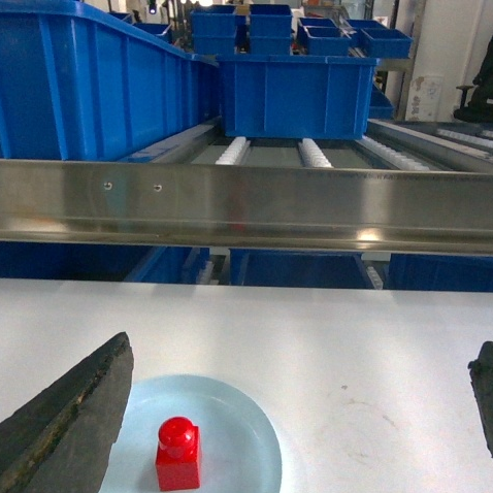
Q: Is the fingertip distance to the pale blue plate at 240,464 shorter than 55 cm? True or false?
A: true
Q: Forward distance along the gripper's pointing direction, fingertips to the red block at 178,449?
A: about 111 mm
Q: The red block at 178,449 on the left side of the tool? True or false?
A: true
